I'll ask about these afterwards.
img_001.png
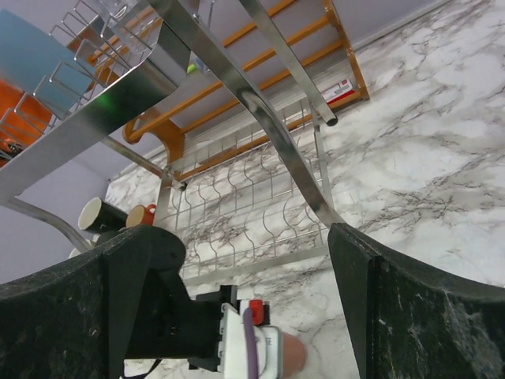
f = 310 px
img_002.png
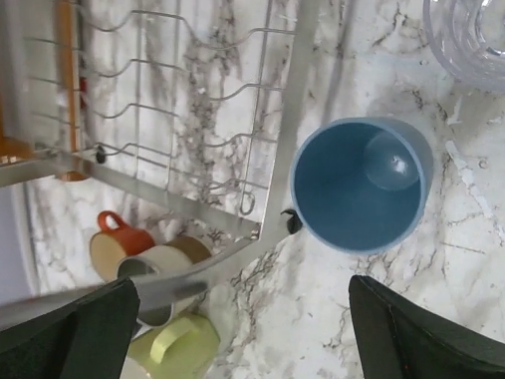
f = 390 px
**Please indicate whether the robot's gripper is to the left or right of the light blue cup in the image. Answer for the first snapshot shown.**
right

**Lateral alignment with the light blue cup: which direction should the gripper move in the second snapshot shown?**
right

